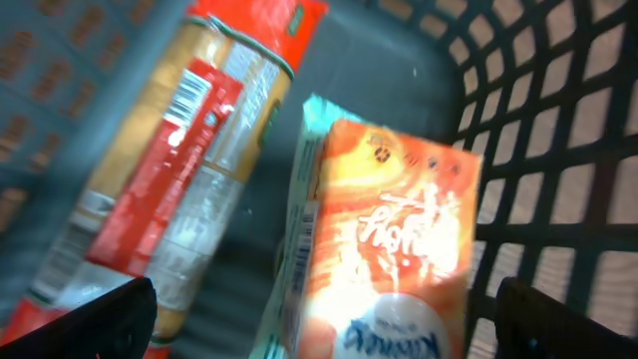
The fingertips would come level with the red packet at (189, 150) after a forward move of 10 centimeters.
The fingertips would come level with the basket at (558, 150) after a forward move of 7 centimeters.
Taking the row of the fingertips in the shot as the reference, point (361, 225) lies above it.
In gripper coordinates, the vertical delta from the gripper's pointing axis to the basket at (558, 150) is 2 centimeters up.
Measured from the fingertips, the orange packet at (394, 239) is 3 centimeters away.
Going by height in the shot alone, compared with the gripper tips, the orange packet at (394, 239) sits higher.
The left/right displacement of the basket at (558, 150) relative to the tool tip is 11 centimeters right.
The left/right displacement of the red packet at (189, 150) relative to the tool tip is 7 centimeters left.
